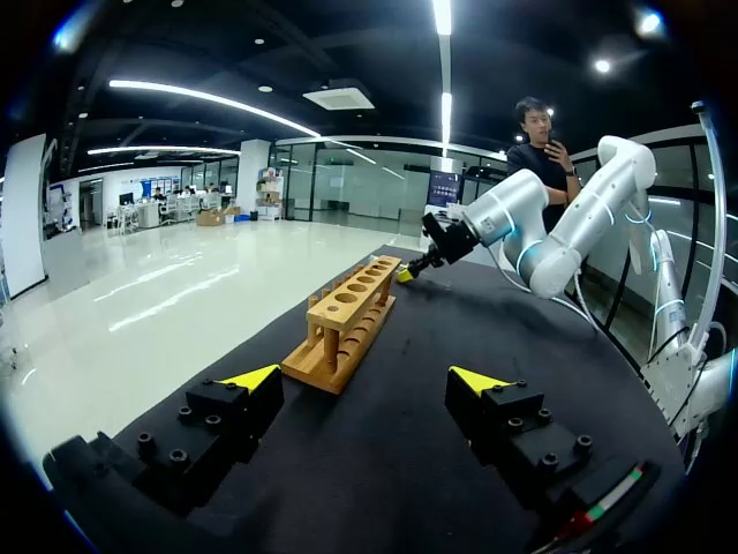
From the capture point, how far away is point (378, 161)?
553.2 centimetres

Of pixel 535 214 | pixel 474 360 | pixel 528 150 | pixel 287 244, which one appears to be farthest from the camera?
pixel 287 244

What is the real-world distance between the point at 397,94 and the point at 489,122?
174.0 centimetres

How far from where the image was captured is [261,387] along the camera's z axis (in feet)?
0.305

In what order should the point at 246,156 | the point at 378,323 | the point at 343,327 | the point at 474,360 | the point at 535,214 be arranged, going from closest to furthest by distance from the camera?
the point at 343,327 < the point at 474,360 < the point at 378,323 < the point at 535,214 < the point at 246,156

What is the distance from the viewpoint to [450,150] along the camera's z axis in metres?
4.794

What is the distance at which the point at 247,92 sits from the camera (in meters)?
2.709

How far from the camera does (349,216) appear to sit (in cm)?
586.8

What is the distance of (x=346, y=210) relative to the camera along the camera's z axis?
598.0cm

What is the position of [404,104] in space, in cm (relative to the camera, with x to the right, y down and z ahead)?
(51.8, -307.2, 337.9)

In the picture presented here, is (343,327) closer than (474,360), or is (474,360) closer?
(343,327)

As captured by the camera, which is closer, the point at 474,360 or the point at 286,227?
the point at 474,360

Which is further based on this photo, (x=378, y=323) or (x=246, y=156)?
(x=246, y=156)

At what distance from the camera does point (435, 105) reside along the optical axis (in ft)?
10.441

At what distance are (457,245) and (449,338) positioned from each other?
0.213m

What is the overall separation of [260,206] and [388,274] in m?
6.269

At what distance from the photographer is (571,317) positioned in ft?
1.511

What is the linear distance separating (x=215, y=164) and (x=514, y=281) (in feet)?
25.426

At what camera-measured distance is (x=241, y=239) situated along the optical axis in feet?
12.783

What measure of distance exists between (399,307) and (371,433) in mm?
278

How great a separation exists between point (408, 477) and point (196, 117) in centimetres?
581.8

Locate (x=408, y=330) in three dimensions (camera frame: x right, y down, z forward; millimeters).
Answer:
(54, 77, 372)

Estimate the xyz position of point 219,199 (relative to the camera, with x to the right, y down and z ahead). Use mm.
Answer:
(-4103, -2190, 5236)
